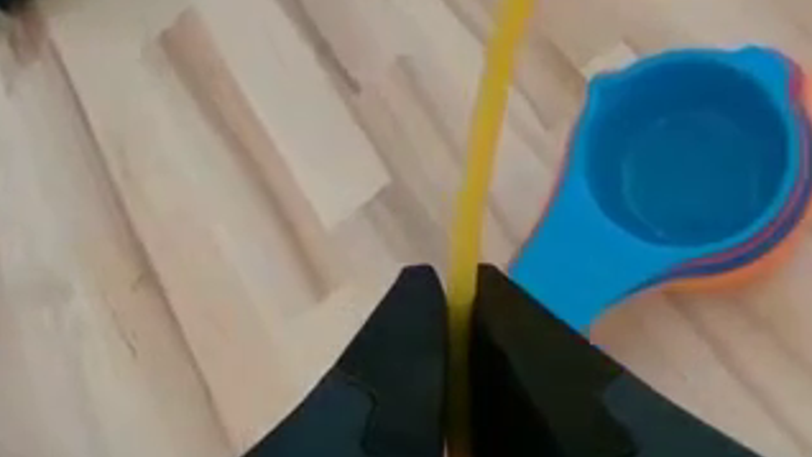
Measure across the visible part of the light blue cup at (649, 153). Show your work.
Real size ~ 8.0 cm
Endpoints: (619, 66), (693, 281)
Apparent size = sqrt((693 - 619)**2 + (281 - 66)**2) = 227 px
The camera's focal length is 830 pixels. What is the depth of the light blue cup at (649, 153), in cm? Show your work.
Depth = focal length * real size / apparent size = 830 * 8.0 / 227 = 29.3 cm
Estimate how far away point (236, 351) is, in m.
0.404
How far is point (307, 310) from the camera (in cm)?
39.3
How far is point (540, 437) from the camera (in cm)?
6.9
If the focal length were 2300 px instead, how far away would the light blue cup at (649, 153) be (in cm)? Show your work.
Depth = focal length * real size / apparent size = 2300 * 8.0 / 227 = 81.1 cm
